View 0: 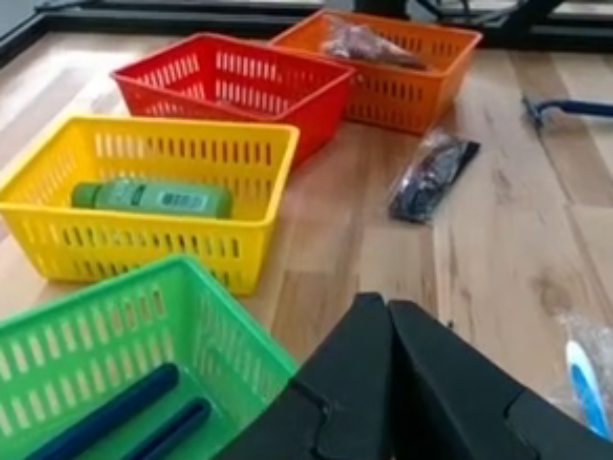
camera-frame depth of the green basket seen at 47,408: Its depth is about 34.9 centimetres.
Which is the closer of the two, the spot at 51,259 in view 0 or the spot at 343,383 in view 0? The spot at 343,383 in view 0 is in front.
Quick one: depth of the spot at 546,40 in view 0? Around 83.7 centimetres.
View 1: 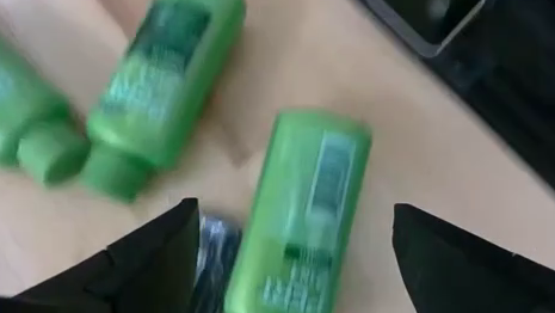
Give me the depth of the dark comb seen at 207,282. 17.3 centimetres, roughly.
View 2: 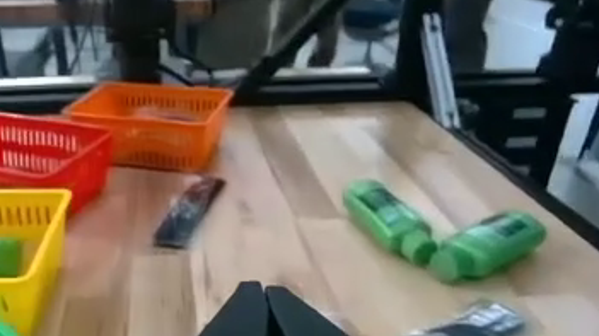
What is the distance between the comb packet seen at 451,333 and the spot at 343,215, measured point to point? I'd say 19.3 centimetres.
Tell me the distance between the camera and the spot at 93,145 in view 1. Approximately 18.0 centimetres.
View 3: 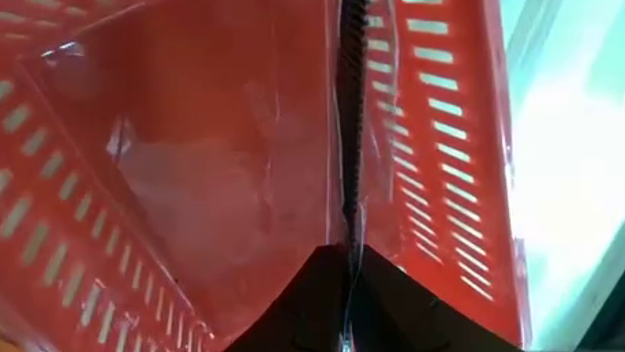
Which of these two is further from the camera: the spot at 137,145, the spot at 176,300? The spot at 176,300 is farther.
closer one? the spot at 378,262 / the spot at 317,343 The spot at 317,343 is in front.
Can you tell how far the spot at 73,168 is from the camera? It's about 13.5 centimetres away.
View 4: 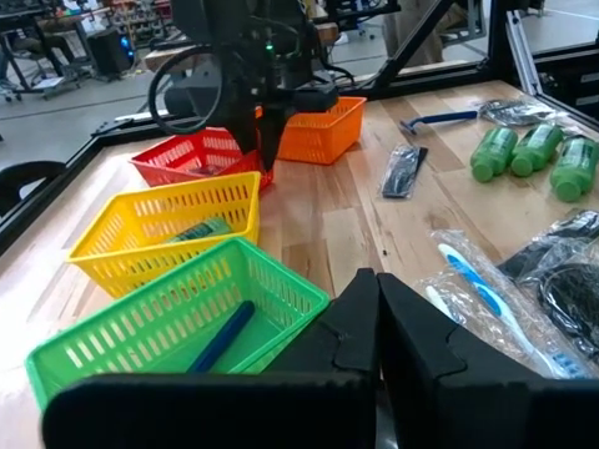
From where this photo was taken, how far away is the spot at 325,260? The depth is 40.8 centimetres.
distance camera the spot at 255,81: The spot at 255,81 sits about 40.8 centimetres away.
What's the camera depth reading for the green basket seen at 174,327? That's 33.9 centimetres.
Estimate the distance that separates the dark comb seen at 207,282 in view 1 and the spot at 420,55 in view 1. About 16.7 centimetres, straight-line.
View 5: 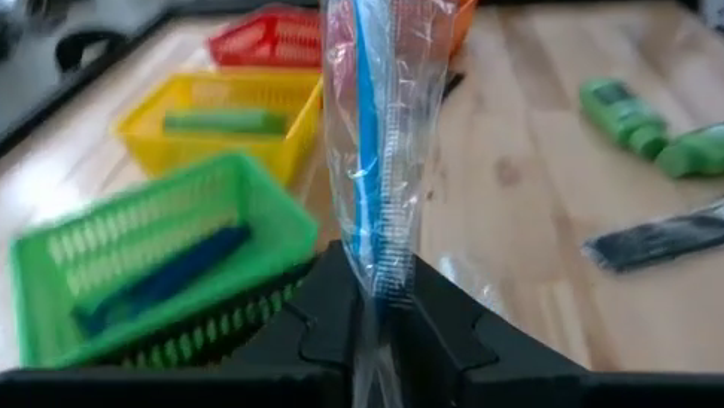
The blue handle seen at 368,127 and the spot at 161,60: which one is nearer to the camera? The blue handle seen at 368,127 sits closer.
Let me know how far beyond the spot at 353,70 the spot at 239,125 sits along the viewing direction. by 35.0 centimetres
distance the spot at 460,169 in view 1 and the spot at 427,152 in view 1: Roughly 1.8 centimetres.
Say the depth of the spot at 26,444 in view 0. It's about 34.7 centimetres away.
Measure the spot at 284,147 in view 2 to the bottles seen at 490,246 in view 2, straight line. Approximately 32.5 centimetres.
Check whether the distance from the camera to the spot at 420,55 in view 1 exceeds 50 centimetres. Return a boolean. false
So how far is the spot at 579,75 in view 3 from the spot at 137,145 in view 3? Just about 17.3 centimetres.
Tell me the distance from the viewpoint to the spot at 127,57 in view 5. Close to 75.5 centimetres.
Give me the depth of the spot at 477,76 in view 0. About 77.0 centimetres.
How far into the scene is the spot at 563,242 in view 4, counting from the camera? 33.6 centimetres or so.
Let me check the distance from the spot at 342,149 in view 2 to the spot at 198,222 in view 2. About 26.2 centimetres.
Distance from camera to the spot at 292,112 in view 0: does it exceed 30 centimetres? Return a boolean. true
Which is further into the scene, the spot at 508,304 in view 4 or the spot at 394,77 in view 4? The spot at 394,77 in view 4 is more distant.
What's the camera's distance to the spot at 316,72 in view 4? Roughly 80.3 centimetres.
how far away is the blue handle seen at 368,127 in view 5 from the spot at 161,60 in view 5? About 74.3 centimetres apart.
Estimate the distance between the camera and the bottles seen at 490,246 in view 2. About 47.8 centimetres.
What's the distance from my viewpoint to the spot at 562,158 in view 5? I'd estimate 45.5 centimetres.
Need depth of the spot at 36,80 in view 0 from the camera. The spot at 36,80 in view 0 sits about 75.7 centimetres away.
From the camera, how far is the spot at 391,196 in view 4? It's roughly 48.1 centimetres from the lens.
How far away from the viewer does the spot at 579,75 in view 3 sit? Roughly 18.2 centimetres.
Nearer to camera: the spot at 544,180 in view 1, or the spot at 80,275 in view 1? The spot at 80,275 in view 1 is closest.
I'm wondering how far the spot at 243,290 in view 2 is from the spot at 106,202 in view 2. roughly 50.8 centimetres
